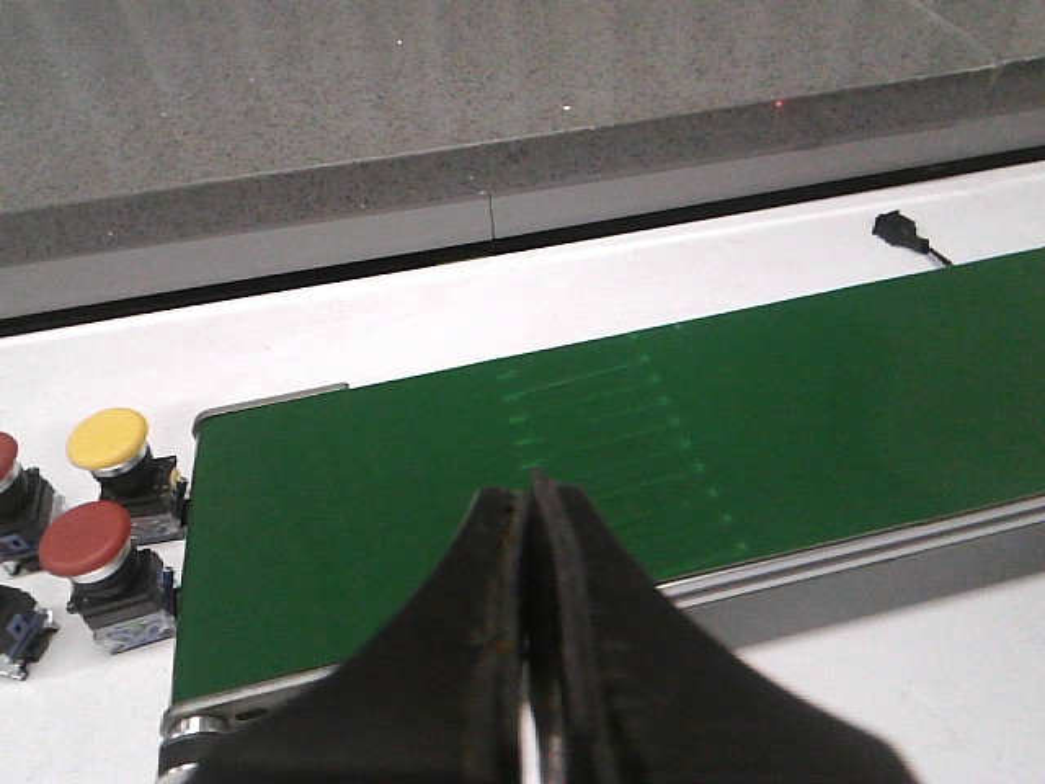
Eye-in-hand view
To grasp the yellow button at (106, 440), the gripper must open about 3.7 cm.
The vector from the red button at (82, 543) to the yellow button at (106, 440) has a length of 6.1 cm.
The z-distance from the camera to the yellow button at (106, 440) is 39.4 cm.
